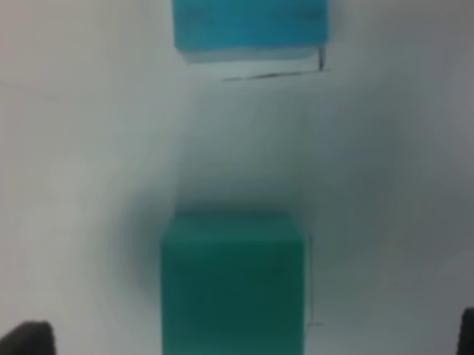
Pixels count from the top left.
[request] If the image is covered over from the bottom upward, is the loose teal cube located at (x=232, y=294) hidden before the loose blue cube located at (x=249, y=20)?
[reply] yes
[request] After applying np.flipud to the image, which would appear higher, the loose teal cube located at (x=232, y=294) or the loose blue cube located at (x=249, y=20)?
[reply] the loose teal cube
